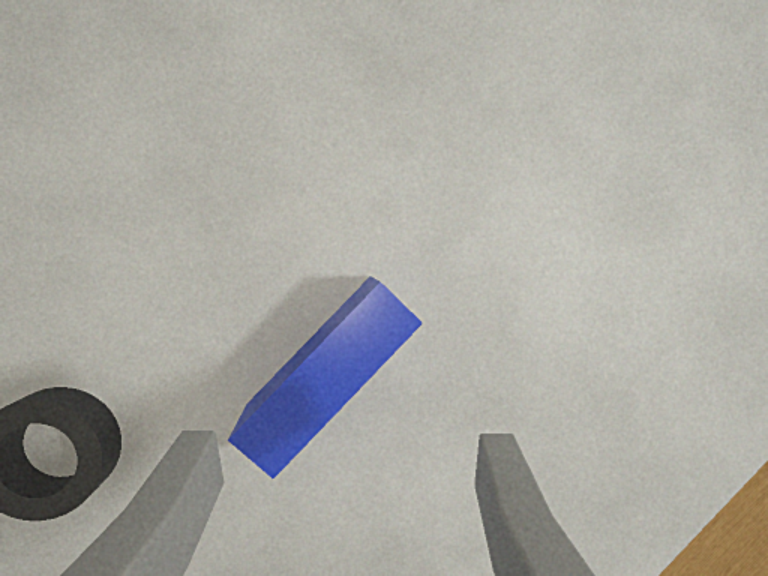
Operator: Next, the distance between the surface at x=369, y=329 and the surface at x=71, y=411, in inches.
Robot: 5.1 inches
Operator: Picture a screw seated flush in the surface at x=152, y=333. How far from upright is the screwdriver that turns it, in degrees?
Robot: 0°
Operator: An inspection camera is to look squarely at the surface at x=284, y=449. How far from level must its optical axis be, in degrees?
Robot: 90°
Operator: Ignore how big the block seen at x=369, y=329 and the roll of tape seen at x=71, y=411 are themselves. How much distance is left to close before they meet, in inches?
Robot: 2.3 inches
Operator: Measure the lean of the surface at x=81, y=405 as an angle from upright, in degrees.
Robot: 1°
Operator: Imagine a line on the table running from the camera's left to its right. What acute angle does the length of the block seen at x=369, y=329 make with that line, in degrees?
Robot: 46°
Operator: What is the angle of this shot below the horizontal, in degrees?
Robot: 82°
